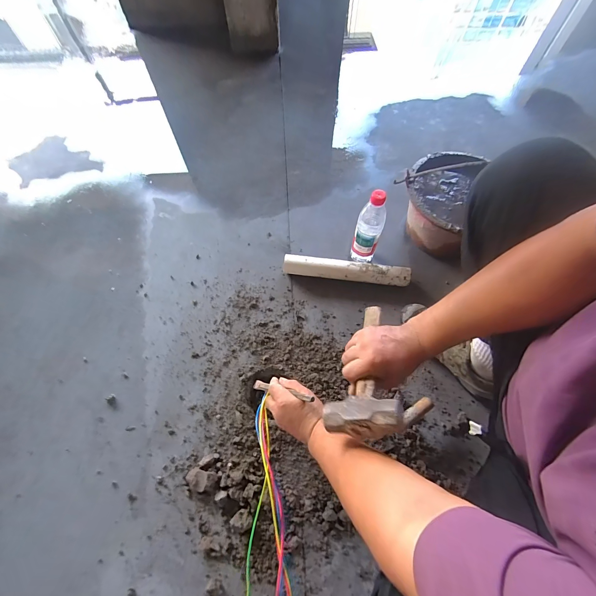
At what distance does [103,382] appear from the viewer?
2.189 feet

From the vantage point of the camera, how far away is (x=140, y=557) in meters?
0.528

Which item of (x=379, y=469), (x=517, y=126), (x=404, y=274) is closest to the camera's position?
(x=379, y=469)

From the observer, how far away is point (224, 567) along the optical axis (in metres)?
0.522

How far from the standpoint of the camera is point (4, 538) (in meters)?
0.543

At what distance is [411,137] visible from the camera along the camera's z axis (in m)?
1.056

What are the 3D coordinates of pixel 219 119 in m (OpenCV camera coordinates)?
(-0.309, -0.704, 1.138)

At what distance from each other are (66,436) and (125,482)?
17.3cm

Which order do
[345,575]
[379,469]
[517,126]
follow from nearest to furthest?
[379,469] < [345,575] < [517,126]

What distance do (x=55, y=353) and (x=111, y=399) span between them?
206 millimetres

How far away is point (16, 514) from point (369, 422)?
0.717m

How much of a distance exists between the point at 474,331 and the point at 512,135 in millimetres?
1127

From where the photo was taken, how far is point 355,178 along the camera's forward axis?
95.3 cm

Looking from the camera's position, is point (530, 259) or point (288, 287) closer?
point (530, 259)

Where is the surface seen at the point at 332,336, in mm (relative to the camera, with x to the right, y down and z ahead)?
(84, 95, 707)

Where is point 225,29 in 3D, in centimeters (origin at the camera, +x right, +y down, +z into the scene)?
(-31.9, -117.9, 126.3)

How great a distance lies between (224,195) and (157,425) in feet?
2.277

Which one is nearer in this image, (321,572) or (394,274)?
(321,572)

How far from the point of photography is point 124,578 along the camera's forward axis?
514 mm

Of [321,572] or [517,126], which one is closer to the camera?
[321,572]

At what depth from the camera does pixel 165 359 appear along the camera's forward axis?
0.690 m

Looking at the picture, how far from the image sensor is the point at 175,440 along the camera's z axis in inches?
24.08

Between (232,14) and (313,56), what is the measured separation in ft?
1.206
